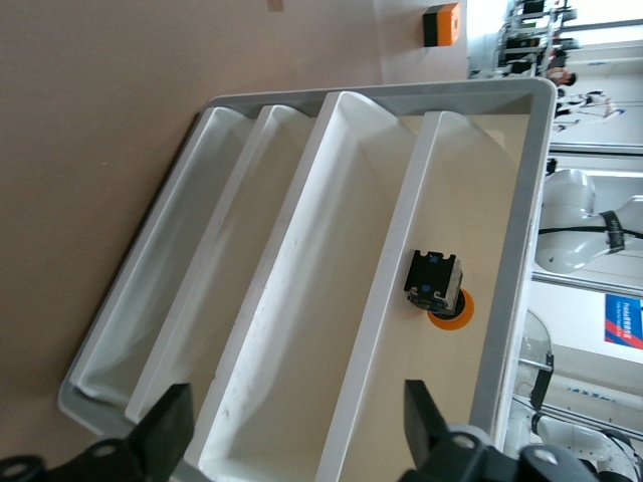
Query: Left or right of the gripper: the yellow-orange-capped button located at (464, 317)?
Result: Right.
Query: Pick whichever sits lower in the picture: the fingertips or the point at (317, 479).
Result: The point at (317, 479).
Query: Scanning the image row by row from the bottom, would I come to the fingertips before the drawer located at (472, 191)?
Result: Yes.
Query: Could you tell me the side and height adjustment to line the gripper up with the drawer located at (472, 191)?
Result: Right by 5.0 in and up by 3.6 in.
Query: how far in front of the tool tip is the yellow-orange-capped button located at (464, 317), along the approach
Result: About 5.3 in.
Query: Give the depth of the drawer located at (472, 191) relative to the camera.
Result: About 12.2 in.
